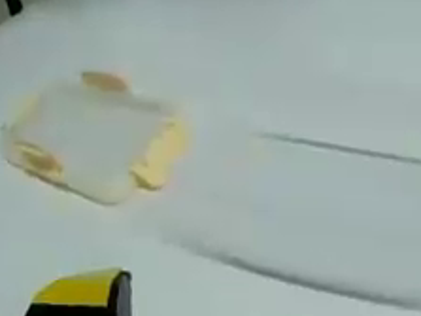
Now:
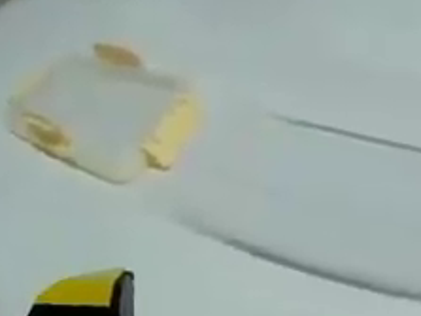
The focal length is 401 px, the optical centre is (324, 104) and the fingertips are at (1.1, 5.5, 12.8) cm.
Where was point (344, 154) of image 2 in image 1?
[332, 168]
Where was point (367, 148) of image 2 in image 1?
[354, 161]
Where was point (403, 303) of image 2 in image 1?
[401, 312]
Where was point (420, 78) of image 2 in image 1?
[404, 89]
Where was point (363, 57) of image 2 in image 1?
[347, 71]
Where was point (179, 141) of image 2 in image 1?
[167, 163]
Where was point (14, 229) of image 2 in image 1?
[11, 253]
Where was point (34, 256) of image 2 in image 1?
[30, 274]
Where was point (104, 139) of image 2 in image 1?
[95, 163]
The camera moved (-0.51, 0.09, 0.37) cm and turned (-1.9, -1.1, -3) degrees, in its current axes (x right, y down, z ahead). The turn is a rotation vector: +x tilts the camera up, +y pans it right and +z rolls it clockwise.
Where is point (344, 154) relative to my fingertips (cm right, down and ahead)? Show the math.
Match in image 1: (332, 168)
Lens distortion: small
With the camera's turn undone = (332, 168) rotated by (1.9, 1.1, 3) degrees = (337, 155)
Shift in x = 337 - 344 = -7 px, too small to triangulate
Estimated depth ≈ 27.5 cm
Right of the camera = (x - centre x) × depth / focal length = (344 - 324) × 27.5 / 401 = 1.4 cm
Down from the camera = (y - centre y) × depth / focal length = (154 - 104) × 27.5 / 401 = 3.4 cm
From the fingertips = (right, down, depth) - fingertips = (1.4, 3.4, 27.5) - (1.1, 5.5, 12.8) = (0.3, -2.1, 14.7) cm
If I closed now, would that point be between the fingertips? no
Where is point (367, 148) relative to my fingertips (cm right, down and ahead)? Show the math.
Match in image 1: (354, 161)
Lens distortion: small
With the camera's turn undone = (354, 161) rotated by (1.9, 1.1, 3) degrees = (359, 149)
Shift in x = 359 - 367 = -8 px, too small to triangulate
Estimated depth ≈ 28.0 cm
Right of the camera = (x - centre x) × depth / focal length = (367 - 324) × 28.0 / 401 = 3.0 cm
Down from the camera = (y - centre y) × depth / focal length = (148 - 104) × 28.0 / 401 = 3.1 cm
From the fingertips = (right, down, depth) - fingertips = (3.0, 3.1, 28.0) - (1.1, 5.5, 12.8) = (1.9, -2.4, 15.2) cm
If I closed now, would that point be between the fingertips? no
